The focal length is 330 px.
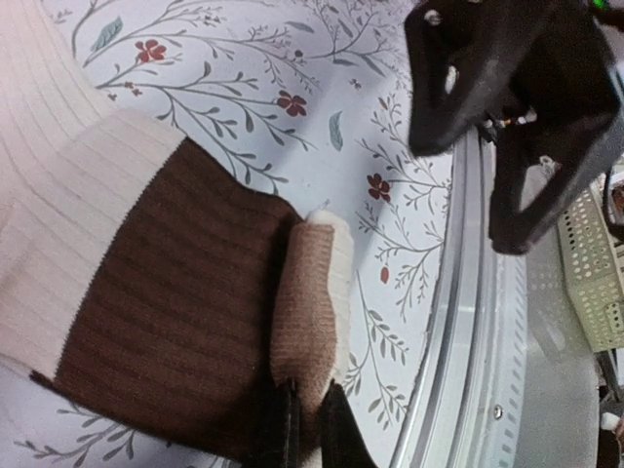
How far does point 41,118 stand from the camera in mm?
83

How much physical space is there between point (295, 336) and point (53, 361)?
0.07 meters

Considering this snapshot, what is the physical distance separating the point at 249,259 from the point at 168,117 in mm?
63

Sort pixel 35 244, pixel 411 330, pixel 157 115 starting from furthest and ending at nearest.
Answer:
pixel 411 330
pixel 157 115
pixel 35 244

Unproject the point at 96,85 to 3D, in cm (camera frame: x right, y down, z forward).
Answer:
(-8.0, -5.4, 9.9)

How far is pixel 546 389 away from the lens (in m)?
0.23

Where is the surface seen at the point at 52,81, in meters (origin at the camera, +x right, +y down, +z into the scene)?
(-0.094, -0.054, 0.088)

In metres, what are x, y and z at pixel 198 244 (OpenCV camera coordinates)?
(-0.033, 0.004, 0.095)

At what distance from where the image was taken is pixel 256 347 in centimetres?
9.4

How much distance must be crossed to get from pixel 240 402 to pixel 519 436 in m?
0.22

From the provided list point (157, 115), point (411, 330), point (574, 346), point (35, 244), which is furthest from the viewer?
point (574, 346)

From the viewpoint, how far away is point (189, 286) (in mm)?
89

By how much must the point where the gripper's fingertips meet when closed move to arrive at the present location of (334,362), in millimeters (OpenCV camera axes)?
(7, -14, -4)

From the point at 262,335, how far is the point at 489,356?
16.3cm

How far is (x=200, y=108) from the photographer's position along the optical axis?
0.407 feet

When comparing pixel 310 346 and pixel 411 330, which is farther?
pixel 411 330

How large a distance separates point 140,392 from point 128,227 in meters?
0.04

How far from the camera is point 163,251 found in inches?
3.47

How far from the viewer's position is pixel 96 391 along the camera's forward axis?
0.07m

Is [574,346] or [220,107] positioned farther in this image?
[574,346]

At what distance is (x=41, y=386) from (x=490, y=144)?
425 mm

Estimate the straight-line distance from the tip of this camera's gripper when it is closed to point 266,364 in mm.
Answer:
17

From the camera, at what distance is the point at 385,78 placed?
0.781 feet

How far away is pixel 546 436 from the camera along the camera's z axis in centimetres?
20.5

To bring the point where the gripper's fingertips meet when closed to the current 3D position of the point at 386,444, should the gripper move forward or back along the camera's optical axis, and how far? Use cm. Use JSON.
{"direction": "forward", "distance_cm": 2.2}

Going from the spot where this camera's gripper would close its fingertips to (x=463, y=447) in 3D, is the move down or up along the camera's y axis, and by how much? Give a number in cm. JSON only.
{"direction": "down", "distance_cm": 6.6}

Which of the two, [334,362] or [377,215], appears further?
[377,215]
